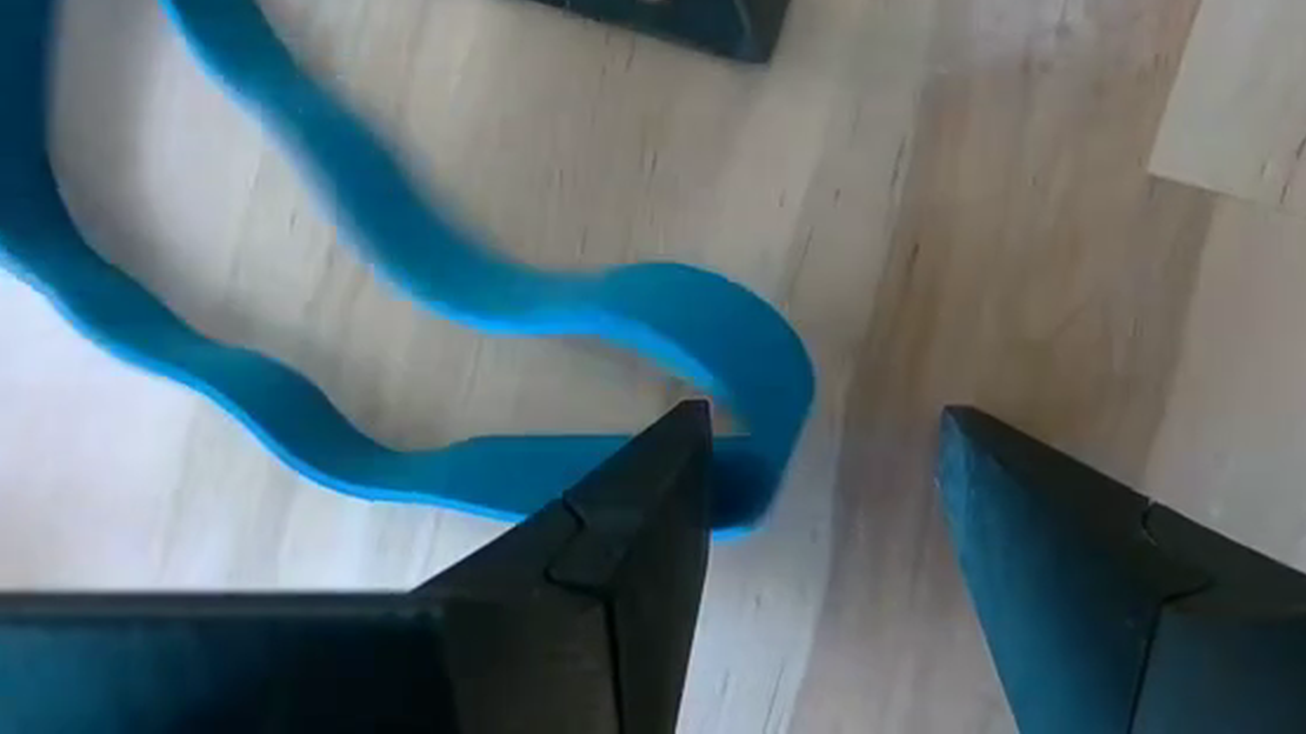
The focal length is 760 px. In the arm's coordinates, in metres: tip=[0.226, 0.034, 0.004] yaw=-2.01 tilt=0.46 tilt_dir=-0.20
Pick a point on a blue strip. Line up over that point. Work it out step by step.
Blue strip: at (660, 309)
Where the gripper would land: (826, 449)
Gap right in the picture ≈ -0.023 m
Gap up in the picture ≈ 0.020 m
Picture right, in the arm's axes = (cos(yaw), sin(yaw)) = (cos(-2.01), sin(-2.01)) = (-0.425, -0.905)
Picture up, in the arm's axes = (-sin(yaw), cos(yaw)) = (0.905, -0.425)
Move = gap right × picture right + gap up × picture up = -0.023 × (-0.425, -0.905) + 0.020 × (0.905, -0.425) = (0.028, 0.012) m
Goal = tip + move = (0.226, 0.034) + (0.028, 0.012) = (0.254, 0.046) m
Distance to move = √(0.028² + 0.012²) = 0.030 m
Lined up already (within 0.02 m)? 0.030 ≥ 0.02, so no
